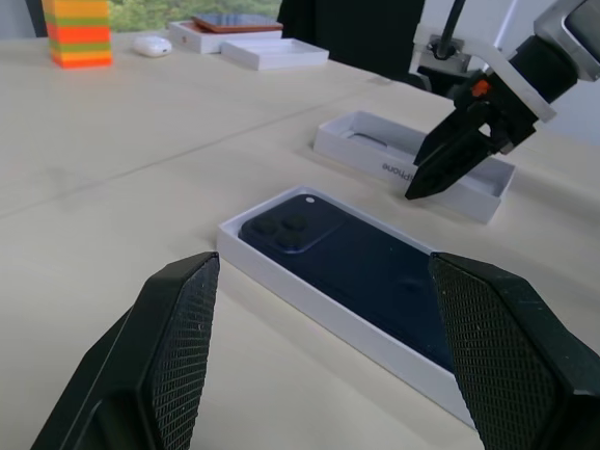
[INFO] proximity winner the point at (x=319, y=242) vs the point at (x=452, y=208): the point at (x=319, y=242)
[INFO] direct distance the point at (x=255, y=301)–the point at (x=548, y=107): 9 inches
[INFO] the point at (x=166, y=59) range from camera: 23 inches
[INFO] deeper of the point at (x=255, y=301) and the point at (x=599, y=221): the point at (x=599, y=221)
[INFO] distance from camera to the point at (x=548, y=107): 11 inches
